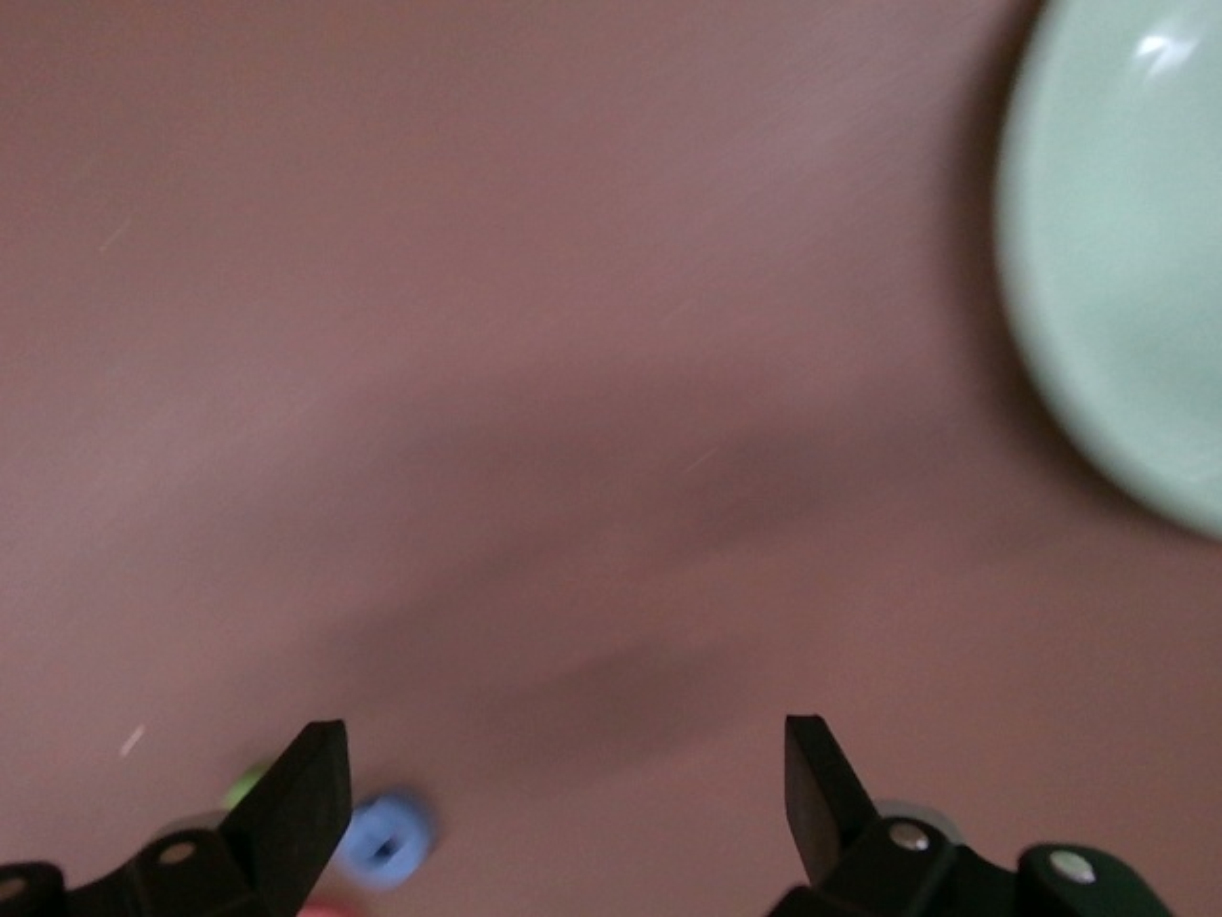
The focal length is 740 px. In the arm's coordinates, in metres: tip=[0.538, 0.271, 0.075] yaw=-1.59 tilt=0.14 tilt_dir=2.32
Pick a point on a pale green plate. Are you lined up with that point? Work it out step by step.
Pale green plate: at (1110, 191)
Where the gripper would land: (604, 593)
Error right in the picture ≈ 0.139 m
Error up in the picture ≈ 0.121 m
Picture right, in the arm's axes = (cos(yaw), sin(yaw)) = (cos(-1.59), sin(-1.59)) = (-0.019, -1.000)
Picture up, in the arm's axes = (-sin(yaw), cos(yaw)) = (1.000, -0.019)
Move = error right · picture right + error up · picture up = 0.139 · (-0.019, -1.000) + 0.121 · (1.000, -0.019) = (0.118, -0.141) m
Target = tip + move = (0.538, 0.271) + (0.118, -0.141) = (0.656, 0.130) m
Length of the move = √(0.118² + (-0.141)²) = 0.184 m
Lined up (within 0.02 m)? 0.184 ≥ 0.02, so no
